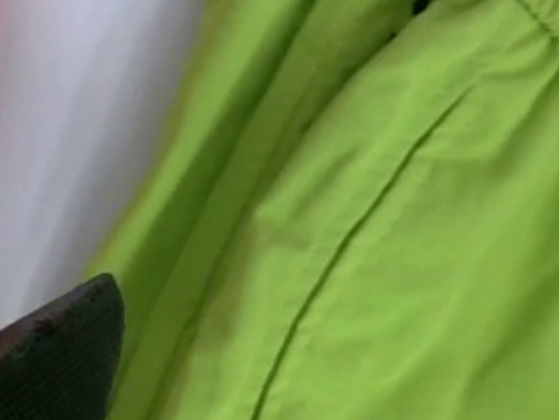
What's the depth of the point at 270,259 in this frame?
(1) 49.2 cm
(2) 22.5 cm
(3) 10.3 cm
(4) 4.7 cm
2
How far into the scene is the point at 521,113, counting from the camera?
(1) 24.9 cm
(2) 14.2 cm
1
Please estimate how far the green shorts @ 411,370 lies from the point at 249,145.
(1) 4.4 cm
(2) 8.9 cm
2
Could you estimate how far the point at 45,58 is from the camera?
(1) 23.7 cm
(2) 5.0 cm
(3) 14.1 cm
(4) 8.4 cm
1
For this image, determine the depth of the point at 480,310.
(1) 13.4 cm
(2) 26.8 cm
2
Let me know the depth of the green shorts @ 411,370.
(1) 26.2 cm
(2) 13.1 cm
1
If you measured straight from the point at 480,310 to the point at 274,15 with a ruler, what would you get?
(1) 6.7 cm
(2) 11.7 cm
2
